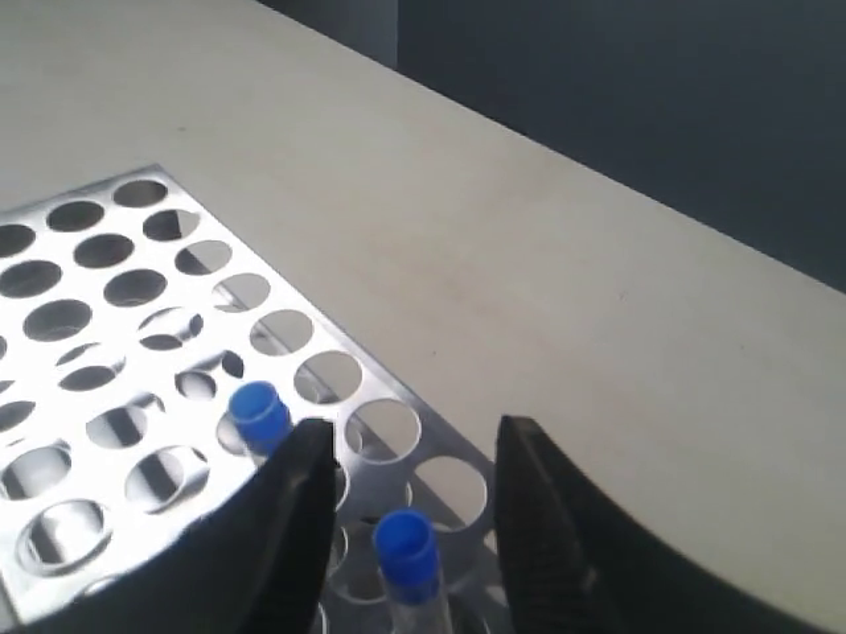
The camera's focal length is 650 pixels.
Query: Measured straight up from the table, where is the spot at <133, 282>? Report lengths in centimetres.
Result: 7.7
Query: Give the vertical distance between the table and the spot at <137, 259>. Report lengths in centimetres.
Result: 8.0
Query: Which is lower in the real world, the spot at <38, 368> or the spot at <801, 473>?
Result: spot at <801, 473>
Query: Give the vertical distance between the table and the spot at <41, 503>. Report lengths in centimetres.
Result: 8.2
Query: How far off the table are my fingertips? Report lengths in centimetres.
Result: 13.3
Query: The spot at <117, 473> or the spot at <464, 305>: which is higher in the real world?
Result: spot at <117, 473>
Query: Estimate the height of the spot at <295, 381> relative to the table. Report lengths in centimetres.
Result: 8.0
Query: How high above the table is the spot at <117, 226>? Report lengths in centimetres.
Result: 8.1
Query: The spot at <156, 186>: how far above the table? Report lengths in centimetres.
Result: 8.0
